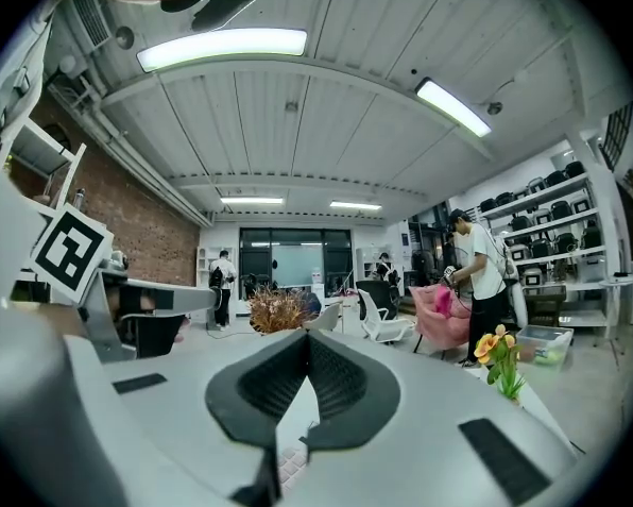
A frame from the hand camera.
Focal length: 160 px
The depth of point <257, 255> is 4.34 metres.
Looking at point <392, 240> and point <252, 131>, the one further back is point <392, 240>.
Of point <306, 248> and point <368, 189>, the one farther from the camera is point <306, 248>.
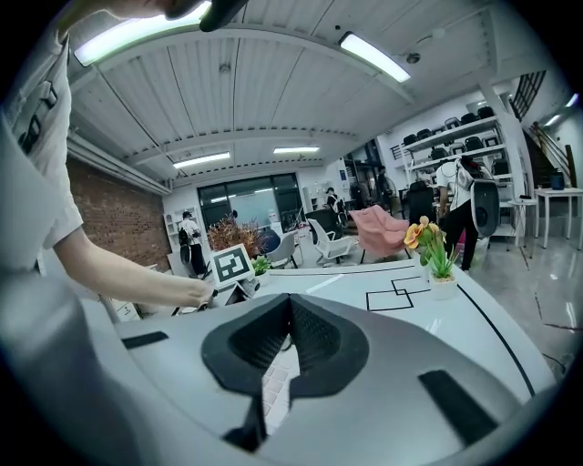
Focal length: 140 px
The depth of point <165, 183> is 3.07 metres.
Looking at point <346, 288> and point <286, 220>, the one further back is point <286, 220>.
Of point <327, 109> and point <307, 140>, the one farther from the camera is point <307, 140>.
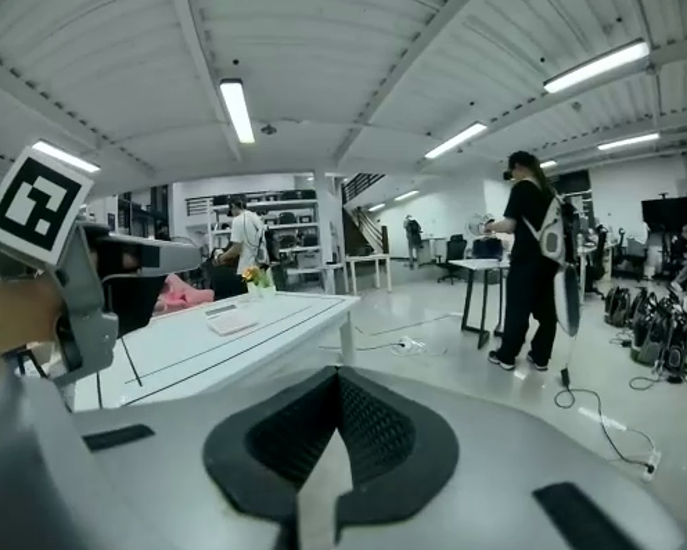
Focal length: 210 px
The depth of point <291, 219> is 3.66 metres.
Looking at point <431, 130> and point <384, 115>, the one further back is point <431, 130>.
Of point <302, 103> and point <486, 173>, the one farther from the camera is point <486, 173>.
